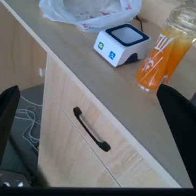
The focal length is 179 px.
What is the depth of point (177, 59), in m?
0.337
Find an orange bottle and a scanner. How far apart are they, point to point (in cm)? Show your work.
Orange bottle: at (164, 51), depth ≈ 33.4 cm
Scanner: at (122, 44), depth ≈ 42.1 cm
Gap across the image ≈ 7.0 cm
Depth gap = 42.1 - 33.4 = 8.7 cm
Straight-line distance = √(gap across the image² + depth gap²) = √(7.0² + 8.7²) = 11.2 cm
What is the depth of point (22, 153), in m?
1.293
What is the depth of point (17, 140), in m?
1.358
